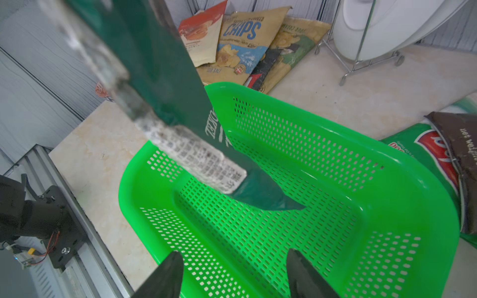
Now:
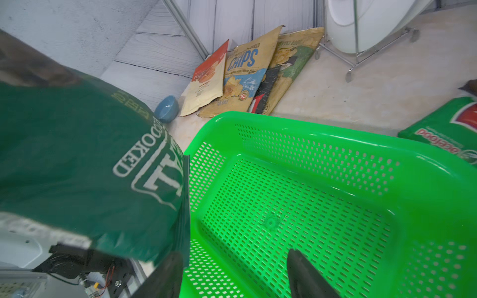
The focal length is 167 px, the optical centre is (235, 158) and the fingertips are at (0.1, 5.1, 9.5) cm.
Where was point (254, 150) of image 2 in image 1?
[246, 130]
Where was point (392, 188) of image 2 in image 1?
[367, 188]
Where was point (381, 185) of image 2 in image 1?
[358, 183]
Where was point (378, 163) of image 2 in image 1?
[366, 164]
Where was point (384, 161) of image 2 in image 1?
[371, 163]
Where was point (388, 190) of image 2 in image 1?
[363, 188]
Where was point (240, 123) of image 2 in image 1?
[240, 98]
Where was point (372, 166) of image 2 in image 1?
[359, 165]
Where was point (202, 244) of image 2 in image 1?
[180, 216]
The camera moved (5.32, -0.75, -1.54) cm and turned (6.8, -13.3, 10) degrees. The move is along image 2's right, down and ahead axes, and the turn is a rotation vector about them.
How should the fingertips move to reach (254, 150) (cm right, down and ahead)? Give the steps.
In image 1: (246, 130)
Lens distortion: small
Corrected for the turn = (246, 130) rotated by (-6.8, 13.3, -10) degrees = (282, 144)
Disparity in x = 282 - 254 = 28 px
Pixels from centre = 282 - 235 = 47 px
Depth = (focal length · move right - pixels from centre · move ahead) / disparity = (167 · 5.32 - 47 · (-1.54)) / 28 = (888.44 - (-72.38)) / 28 = 960.82 / 28 = 34.3 cm
Right of the camera ≈ 4.0 cm
Down from the camera ≈ -1.4 cm
From the fingertips = (right, down, depth) - fingertips = (4.0, -1.4, 34.3) - (0.1, 5.1, 9.5) = (3.9, -6.5, 24.8) cm
Between the fingers? no
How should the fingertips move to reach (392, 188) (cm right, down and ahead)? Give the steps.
In image 1: (367, 188)
Lens distortion: small
Corrected for the turn = (367, 188) rotated by (-6.8, 13.3, -10) degrees = (457, 185)
Disparity in x = 457 - 392 = 65 px
Pixels from centre = 457 - 235 = 222 px
Depth = (focal length · move right - pixels from centre · move ahead) / disparity = (167 · 5.32 - 222 · (-1.54)) / 65 = (888.44 - (-341.88)) / 65 = 1230.32 / 65 = 18.9 cm
Right of the camera ≈ 17.9 cm
Down from the camera ≈ 3.2 cm
From the fingertips = (right, down, depth) - fingertips = (17.9, 3.2, 18.9) - (0.1, 5.1, 9.5) = (17.8, -1.9, 9.4) cm
Between the fingers? no
